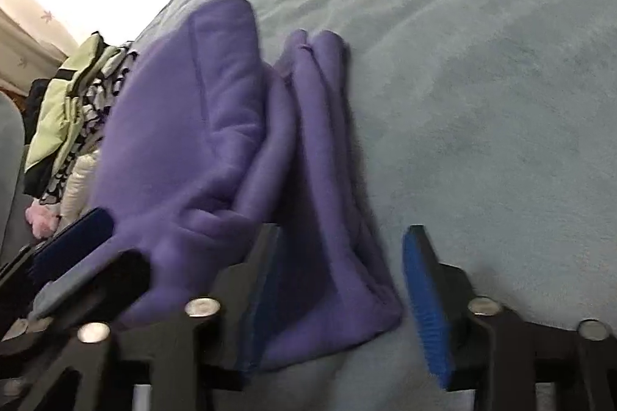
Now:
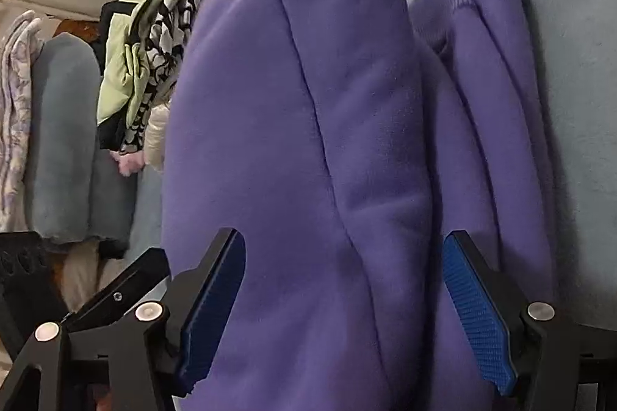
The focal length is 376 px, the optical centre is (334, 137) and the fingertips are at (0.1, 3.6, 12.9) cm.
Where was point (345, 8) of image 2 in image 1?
[224, 37]
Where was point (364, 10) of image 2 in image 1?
[233, 38]
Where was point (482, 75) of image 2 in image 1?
[305, 81]
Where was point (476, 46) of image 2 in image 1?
[305, 67]
